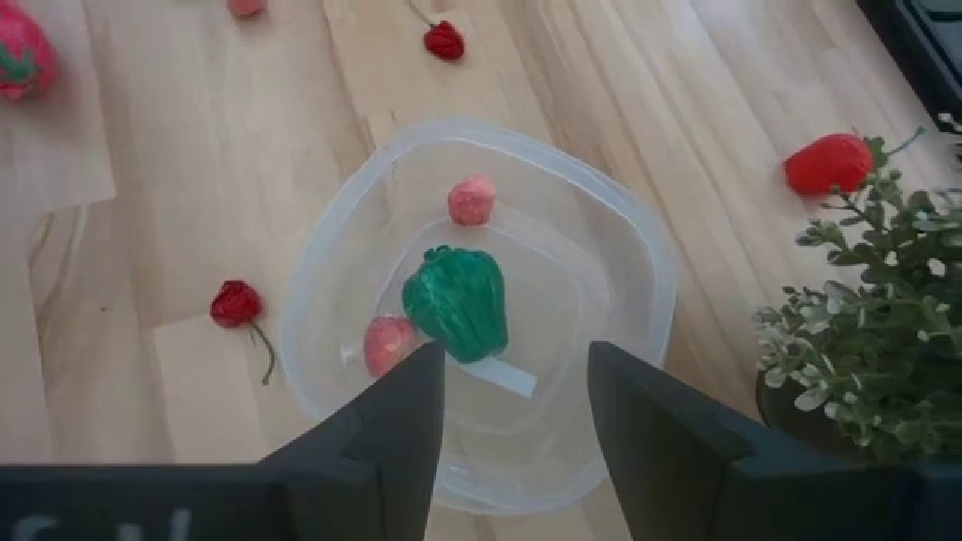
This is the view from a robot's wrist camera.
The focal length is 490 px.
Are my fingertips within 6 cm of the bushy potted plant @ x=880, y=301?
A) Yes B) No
B
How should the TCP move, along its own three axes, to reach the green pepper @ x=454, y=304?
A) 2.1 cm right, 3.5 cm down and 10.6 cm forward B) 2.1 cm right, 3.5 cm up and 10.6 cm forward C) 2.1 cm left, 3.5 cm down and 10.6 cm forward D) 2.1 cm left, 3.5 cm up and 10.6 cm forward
C
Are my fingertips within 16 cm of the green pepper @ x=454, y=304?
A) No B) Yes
B
